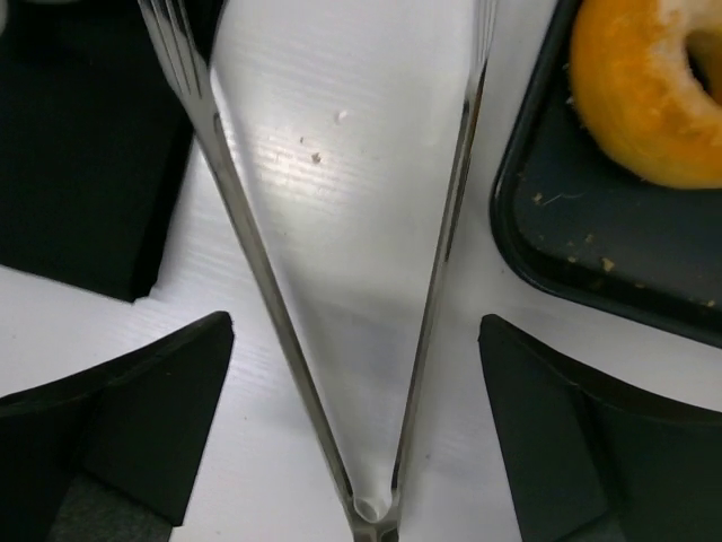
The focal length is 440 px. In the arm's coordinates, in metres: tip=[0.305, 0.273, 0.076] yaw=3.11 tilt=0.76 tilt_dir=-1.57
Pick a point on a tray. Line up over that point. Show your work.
Tray: pixel (615, 243)
Where the gripper would land: (363, 294)
Error right in the image ≈ 0.116 m
Error up in the image ≈ 0.024 m
Image right, in the arm's axes = (cos(yaw), sin(yaw)) = (cos(3.11), sin(3.11)) = (-1.000, 0.032)
Image up, in the arm's axes = (-sin(yaw), cos(yaw)) = (-0.032, -1.000)
Move = error right · image right + error up · image up = 0.116 · (-1.000, 0.032) + 0.024 · (-0.032, -1.000) = (-0.117, -0.020) m
Target = tip + move = (0.305, 0.273) + (-0.117, -0.020) = (0.188, 0.253) m
Distance to move = √((-0.117)² + (-0.020)²) = 0.119 m
Lined up before the move (within 0.02 m)? 0.119 ≥ 0.02, so no
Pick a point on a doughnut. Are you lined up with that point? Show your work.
Doughnut: pixel (643, 106)
Where the gripper would land: (363, 294)
Error right in the image ≈ 0.104 m
Error up in the image ≈ 0.075 m
Image right, in the arm's axes = (cos(yaw), sin(yaw)) = (cos(3.11), sin(3.11)) = (-1.000, 0.032)
Image up, in the arm's axes = (-sin(yaw), cos(yaw)) = (-0.032, -1.000)
Move = error right · image right + error up · image up = 0.104 · (-1.000, 0.032) + 0.075 · (-0.032, -1.000) = (-0.106, -0.072) m
Target = tip + move = (0.305, 0.273) + (-0.106, -0.072) = (0.199, 0.201) m
Distance to move = √((-0.106)² + (-0.072)²) = 0.128 m
Lined up (within 0.02 m)? 0.128 ≥ 0.02, so no
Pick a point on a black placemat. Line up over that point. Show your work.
Black placemat: pixel (96, 132)
Where the gripper would land: (363, 294)
Error right in the image ≈ -0.111 m
Error up in the image ≈ 0.071 m
Image right, in the arm's axes = (cos(yaw), sin(yaw)) = (cos(3.11), sin(3.11)) = (-1.000, 0.032)
Image up, in the arm's axes = (-sin(yaw), cos(yaw)) = (-0.032, -1.000)
Move = error right · image right + error up · image up = -0.111 · (-1.000, 0.032) + 0.071 · (-0.032, -1.000) = (0.109, -0.075) m
Target = tip + move = (0.305, 0.273) + (0.109, -0.075) = (0.414, 0.198) m
Distance to move = √(0.109² + (-0.075)²) = 0.132 m
Lined up before the move (within 0.02 m)? 0.132 ≥ 0.02, so no
